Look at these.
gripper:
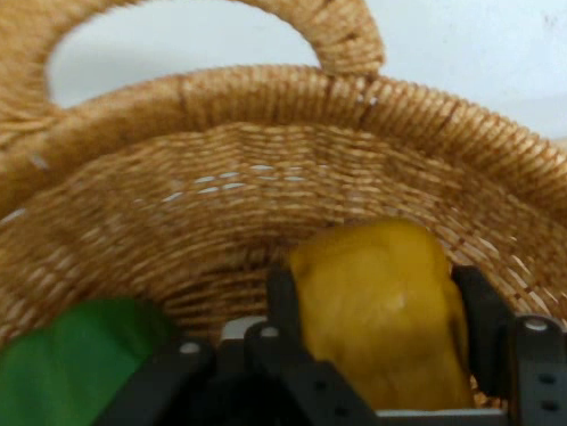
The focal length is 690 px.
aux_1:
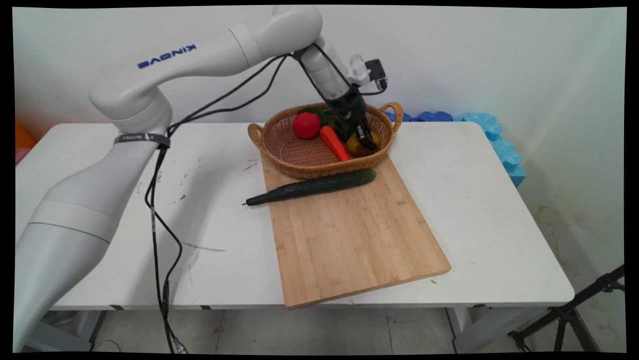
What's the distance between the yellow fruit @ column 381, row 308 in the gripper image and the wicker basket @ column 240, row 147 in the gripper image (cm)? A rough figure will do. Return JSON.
{"value_cm": 8}

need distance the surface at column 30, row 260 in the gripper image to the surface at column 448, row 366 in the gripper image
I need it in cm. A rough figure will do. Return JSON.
{"value_cm": 14}

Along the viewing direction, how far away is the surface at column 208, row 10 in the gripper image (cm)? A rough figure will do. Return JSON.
{"value_cm": 30}

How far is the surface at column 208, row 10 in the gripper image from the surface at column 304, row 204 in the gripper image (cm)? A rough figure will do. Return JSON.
{"value_cm": 11}

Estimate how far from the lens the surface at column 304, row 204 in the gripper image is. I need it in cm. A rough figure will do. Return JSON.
{"value_cm": 24}

